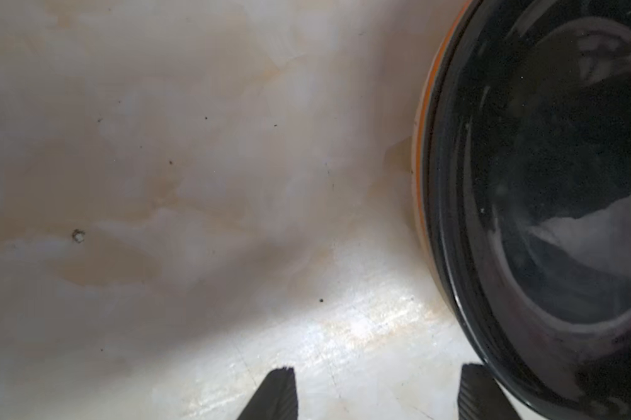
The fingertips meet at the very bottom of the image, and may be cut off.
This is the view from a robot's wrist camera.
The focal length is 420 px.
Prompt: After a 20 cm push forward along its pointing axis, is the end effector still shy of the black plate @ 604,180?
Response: no

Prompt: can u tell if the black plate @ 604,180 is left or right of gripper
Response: right

